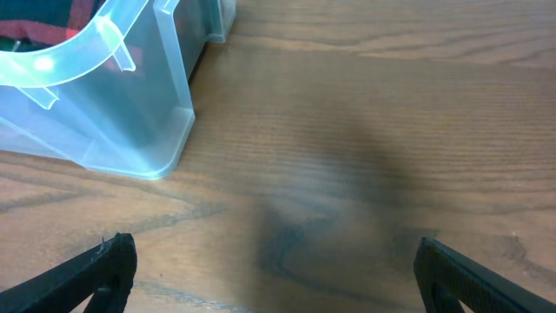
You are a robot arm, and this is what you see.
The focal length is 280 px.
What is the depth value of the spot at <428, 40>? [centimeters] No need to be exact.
31
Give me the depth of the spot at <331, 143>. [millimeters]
241
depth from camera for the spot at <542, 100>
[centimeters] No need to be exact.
26
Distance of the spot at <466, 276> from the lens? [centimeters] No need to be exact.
7
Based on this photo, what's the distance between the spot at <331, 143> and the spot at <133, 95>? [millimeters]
154
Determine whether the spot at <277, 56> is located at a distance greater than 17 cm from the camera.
yes
